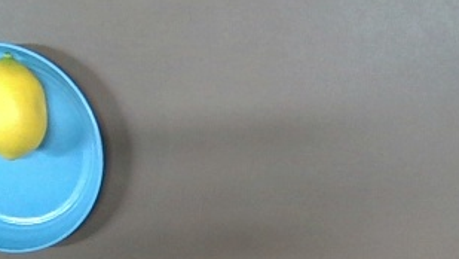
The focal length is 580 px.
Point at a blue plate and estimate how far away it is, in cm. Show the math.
Pixel: (6, 206)
Edges: (2, 43), (2, 250)
Size in pixels = 250 - 43 = 207 px
True size ≈ 19.8 cm
Distance from the camera = focal length × true size / size in pixels = 580 × 19.8 / 207 = 55.5 cm
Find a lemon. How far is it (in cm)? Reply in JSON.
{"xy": [6, 96], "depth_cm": 48.6}
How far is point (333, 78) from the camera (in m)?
0.509
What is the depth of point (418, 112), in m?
0.508
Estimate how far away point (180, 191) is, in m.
0.552
